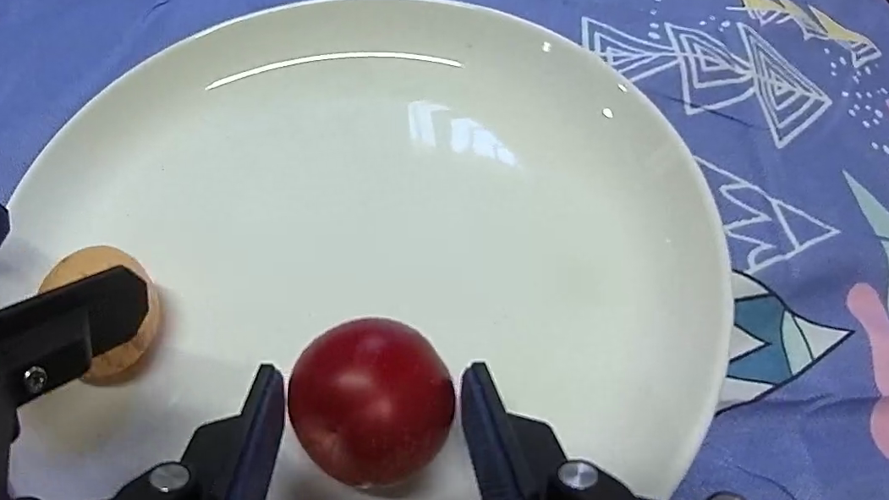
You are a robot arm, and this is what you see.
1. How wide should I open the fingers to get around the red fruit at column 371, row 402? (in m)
roughly 0.039 meters
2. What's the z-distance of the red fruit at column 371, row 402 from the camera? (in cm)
Somewhere near 10.8 centimeters.
